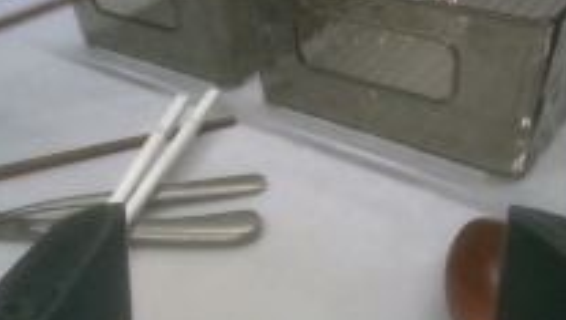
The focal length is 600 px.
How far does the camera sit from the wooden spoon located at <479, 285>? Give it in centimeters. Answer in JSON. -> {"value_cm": 20.9}
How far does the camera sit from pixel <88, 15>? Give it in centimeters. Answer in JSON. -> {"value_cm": 41.1}
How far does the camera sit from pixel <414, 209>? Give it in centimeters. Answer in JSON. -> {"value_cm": 26.2}
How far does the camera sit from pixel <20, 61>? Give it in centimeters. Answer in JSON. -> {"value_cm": 42.5}
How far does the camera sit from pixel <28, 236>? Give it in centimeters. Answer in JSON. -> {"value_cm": 26.9}
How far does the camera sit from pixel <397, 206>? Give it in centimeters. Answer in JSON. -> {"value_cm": 26.6}
